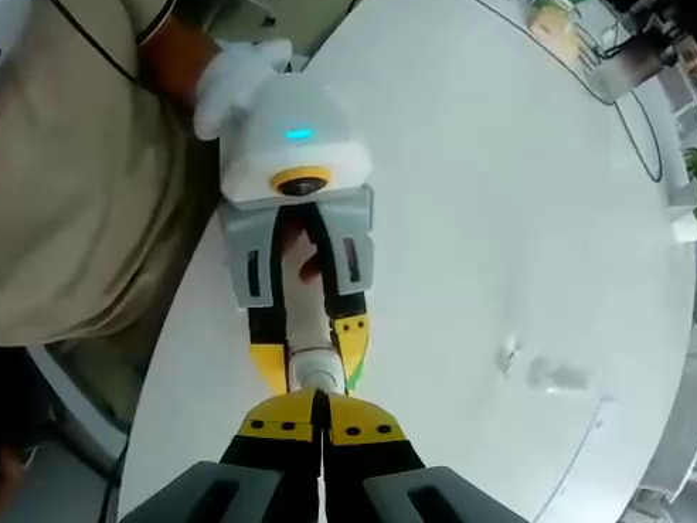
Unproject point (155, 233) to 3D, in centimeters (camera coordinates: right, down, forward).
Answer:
(-17.4, -2.4, 23.1)

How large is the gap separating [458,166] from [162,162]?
0.290 meters

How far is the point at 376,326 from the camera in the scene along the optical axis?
0.245 metres

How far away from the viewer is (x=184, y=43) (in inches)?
9.08

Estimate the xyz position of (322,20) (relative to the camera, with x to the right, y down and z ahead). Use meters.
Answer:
(-0.104, -1.122, 1.069)

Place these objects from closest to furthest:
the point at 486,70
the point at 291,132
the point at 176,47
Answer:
the point at 291,132
the point at 176,47
the point at 486,70

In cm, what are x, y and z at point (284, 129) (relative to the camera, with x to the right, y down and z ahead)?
(-2.4, -5.0, 10.4)

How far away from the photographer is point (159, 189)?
0.233 meters

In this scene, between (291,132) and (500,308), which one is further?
(500,308)

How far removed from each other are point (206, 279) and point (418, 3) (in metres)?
0.441

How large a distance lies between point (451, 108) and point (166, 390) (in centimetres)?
39.1

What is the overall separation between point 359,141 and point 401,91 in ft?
0.688

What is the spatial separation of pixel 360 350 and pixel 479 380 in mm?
164

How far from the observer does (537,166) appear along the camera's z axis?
11.93 inches

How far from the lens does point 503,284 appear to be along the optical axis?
275 mm

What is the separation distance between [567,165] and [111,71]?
0.536 meters

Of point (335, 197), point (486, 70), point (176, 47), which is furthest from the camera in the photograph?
point (486, 70)

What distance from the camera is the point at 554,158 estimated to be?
31.3 centimetres

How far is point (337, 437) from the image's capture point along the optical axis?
0.256ft

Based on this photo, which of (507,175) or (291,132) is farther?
(507,175)

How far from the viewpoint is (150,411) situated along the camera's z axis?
0.648 feet

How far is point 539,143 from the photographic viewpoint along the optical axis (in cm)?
30.9

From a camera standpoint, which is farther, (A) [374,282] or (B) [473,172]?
(B) [473,172]
